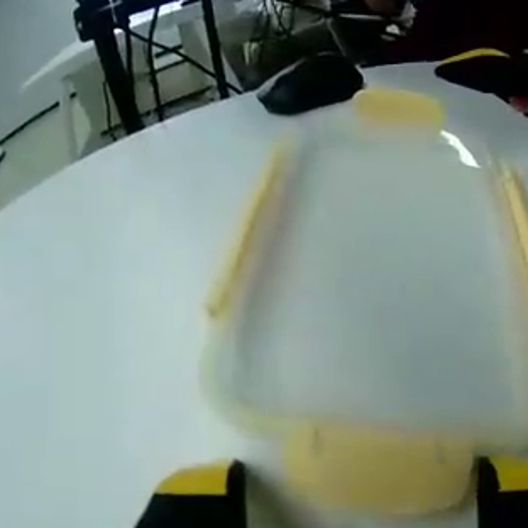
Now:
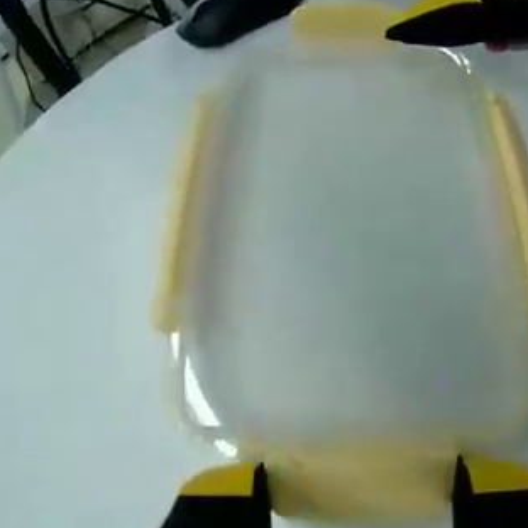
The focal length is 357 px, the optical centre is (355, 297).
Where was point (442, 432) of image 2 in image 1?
[460, 428]
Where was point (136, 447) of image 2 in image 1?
[159, 417]
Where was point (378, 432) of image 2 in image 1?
[400, 422]
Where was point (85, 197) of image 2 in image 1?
[158, 209]
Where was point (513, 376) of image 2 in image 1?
[524, 385]
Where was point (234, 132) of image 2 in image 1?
[299, 182]
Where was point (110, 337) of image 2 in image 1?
[161, 319]
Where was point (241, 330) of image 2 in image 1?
[287, 325]
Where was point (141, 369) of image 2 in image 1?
[185, 348]
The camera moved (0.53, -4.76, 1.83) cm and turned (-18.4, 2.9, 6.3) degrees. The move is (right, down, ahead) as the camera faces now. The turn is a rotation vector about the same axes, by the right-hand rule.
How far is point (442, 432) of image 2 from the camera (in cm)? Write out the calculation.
Same point in image 1: (460, 428)
Lens distortion: too large to triangulate
Depth ≈ 12.5 cm
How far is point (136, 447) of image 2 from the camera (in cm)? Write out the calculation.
Same point in image 1: (159, 417)
Lens distortion: too large to triangulate
Depth ≈ 12.5 cm
